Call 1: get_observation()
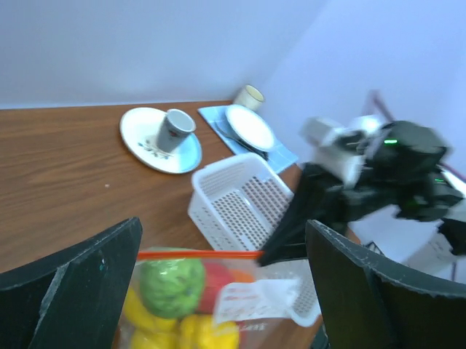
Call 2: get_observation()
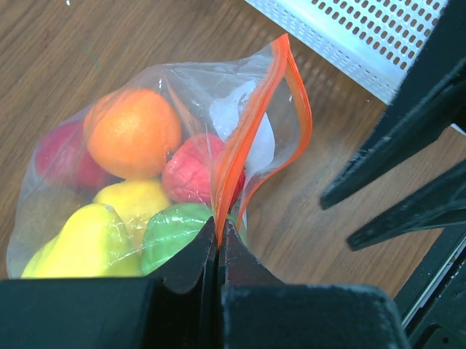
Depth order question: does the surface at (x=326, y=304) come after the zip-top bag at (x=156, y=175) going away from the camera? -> nope
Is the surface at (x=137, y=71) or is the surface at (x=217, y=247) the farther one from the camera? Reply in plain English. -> Probably the surface at (x=137, y=71).
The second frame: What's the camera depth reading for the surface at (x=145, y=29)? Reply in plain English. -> Roughly 31.8 cm from the viewpoint.
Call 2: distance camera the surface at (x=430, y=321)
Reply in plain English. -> I'd say 31.3 cm.
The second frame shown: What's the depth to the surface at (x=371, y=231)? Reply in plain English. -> I'd say 11.7 cm.
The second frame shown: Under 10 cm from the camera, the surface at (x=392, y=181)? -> nope
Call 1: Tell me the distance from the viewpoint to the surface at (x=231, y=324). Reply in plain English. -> About 35.0 cm from the camera.
